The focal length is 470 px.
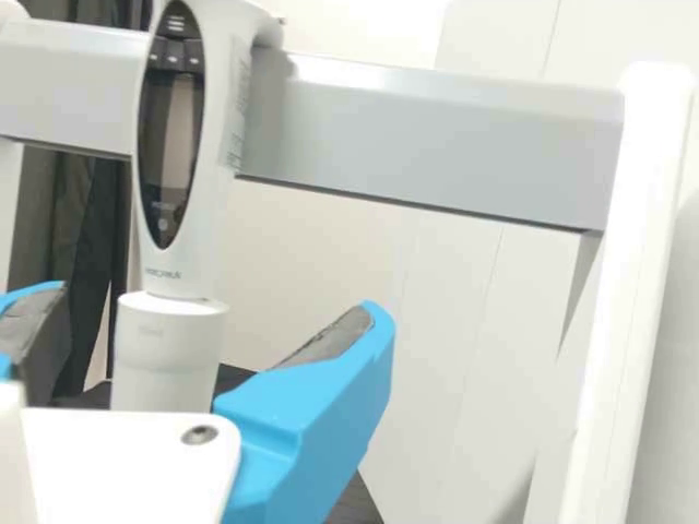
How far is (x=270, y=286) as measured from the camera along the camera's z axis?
1.042m

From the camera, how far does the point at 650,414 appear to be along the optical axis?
0.207 m

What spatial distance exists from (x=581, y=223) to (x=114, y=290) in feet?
3.442

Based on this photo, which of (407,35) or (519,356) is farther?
(407,35)

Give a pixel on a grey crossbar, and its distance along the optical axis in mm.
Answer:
(437, 138), 174 mm

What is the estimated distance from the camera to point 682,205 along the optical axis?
20.1 centimetres

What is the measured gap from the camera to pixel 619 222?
16.2 centimetres

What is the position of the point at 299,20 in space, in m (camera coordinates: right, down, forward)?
(-0.103, -0.461, 0.915)

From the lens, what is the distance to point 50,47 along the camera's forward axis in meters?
0.195

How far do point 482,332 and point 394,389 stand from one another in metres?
0.139

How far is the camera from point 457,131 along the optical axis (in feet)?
0.567

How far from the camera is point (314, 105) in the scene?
179mm

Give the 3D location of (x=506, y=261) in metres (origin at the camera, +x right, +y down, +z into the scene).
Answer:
(0.095, 0.000, 0.297)

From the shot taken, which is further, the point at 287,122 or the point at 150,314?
the point at 287,122

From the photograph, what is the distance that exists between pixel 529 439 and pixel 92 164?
106.9cm

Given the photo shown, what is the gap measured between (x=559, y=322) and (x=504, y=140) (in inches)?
4.79

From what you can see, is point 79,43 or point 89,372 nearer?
point 79,43

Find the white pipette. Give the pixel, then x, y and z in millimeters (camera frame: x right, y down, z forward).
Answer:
(218, 217), at (-47, -15, 167)

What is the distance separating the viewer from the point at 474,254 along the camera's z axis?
33.2cm
